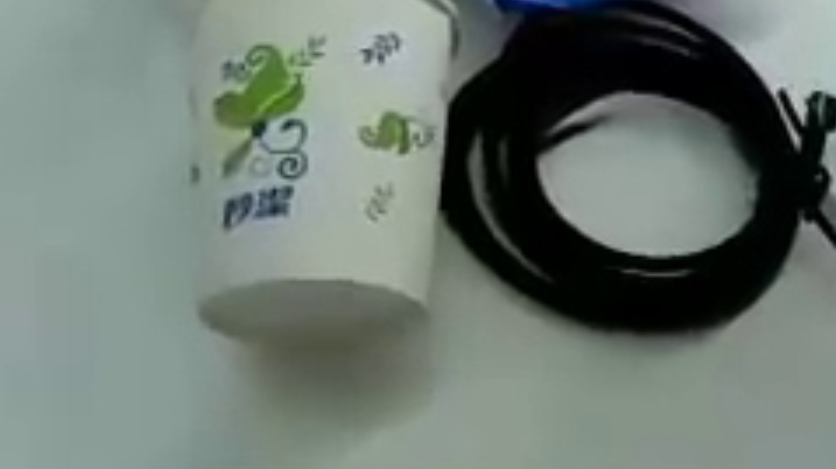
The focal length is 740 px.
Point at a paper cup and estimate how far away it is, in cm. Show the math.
Pixel: (320, 82)
Edges: (197, 147), (438, 147)
Size in the image = 438 − 197 = 241 px
Real size ≈ 5.4 cm
Depth = focal length × real size / size in the image = 740 × 5.4 / 241 = 16.6 cm
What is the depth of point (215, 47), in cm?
16.3
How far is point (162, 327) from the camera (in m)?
0.194
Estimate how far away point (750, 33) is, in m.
0.247
